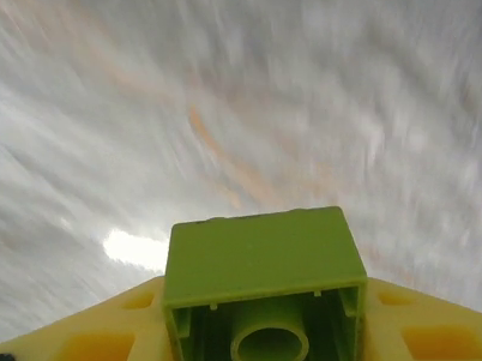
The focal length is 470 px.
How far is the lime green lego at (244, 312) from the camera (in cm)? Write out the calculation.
Physical span ≈ 3.1 cm
Edges: (166, 317), (362, 306)
Span in pixels = √((362 - 166)² + (317 - 306)²) = 196 px
Distance from the camera = focal length × physical span / span in pixels = 470 × 3.1 / 196 = 7.4 cm
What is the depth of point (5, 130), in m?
0.170
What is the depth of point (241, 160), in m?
0.179
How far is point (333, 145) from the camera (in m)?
0.181
